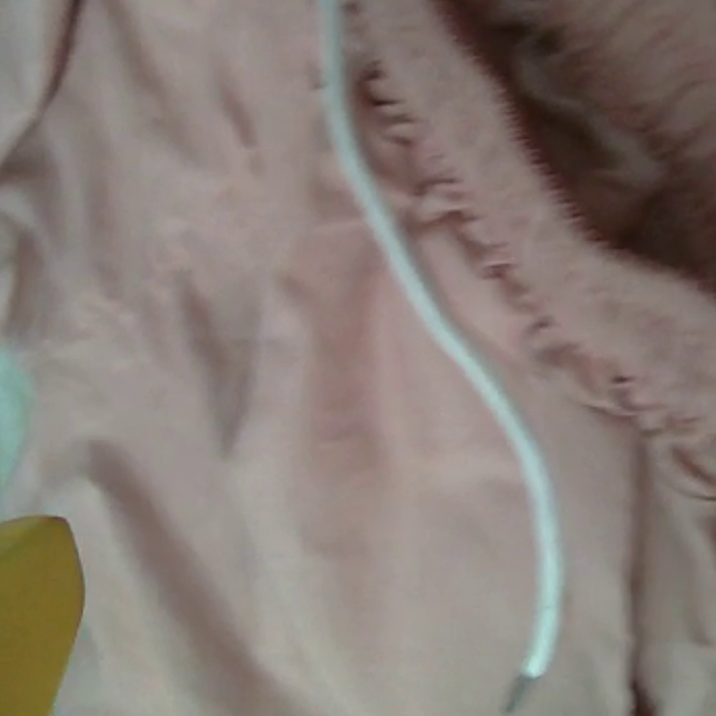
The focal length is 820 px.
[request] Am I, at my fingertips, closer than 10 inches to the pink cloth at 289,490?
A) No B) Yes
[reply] B
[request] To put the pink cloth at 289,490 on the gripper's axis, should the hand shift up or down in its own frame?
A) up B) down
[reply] B
